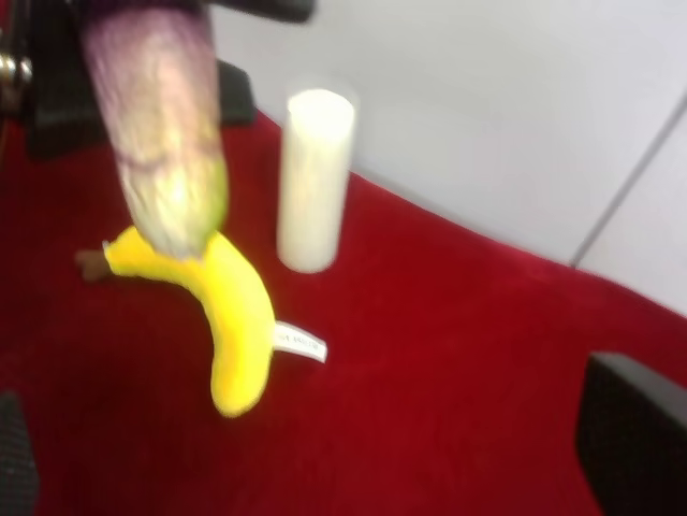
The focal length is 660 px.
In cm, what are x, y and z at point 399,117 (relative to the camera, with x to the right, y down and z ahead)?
(4.3, -13.3, 57.0)

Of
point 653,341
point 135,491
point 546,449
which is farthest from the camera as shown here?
point 653,341

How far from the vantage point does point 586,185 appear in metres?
0.517

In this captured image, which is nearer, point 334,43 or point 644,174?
point 644,174

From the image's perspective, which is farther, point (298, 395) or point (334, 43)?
point (334, 43)

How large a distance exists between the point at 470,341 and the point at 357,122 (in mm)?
223

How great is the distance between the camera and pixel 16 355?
45.3cm

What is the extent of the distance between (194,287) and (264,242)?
88 millimetres

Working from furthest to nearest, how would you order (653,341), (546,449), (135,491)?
(653,341), (546,449), (135,491)

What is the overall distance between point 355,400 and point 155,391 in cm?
13.7

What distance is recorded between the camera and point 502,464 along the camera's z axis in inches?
17.58

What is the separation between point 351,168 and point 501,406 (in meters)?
0.266

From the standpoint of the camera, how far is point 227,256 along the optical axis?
0.461 m

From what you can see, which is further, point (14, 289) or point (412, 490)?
point (14, 289)

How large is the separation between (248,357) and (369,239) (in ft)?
0.536

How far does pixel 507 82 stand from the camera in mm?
495

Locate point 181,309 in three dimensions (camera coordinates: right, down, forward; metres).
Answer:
(-0.125, 0.027, 0.488)

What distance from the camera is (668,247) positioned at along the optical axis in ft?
1.699

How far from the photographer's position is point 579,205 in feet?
1.749

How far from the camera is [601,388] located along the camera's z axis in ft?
0.364

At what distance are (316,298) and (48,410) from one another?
198 millimetres

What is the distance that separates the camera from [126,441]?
0.426 meters

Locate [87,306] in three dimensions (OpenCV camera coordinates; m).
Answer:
(-0.190, 0.025, 0.480)
